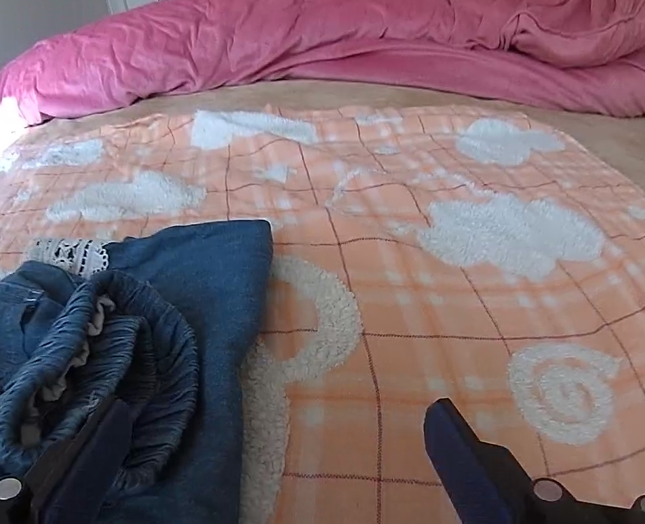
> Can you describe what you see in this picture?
A blue denim garment with a gathered waistband lies on an orange plaid blanket with white fuzzy shapes, with a pink cover behind it and two dark gripper fingers in the foreground.
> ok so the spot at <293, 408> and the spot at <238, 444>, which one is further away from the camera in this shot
spot at <293, 408>
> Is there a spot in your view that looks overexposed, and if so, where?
Yes, at the upper left edge.
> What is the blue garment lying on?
The blue garment is lying on an orange plaid blanket with white fuzzy shapes.
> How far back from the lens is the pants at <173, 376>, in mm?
157
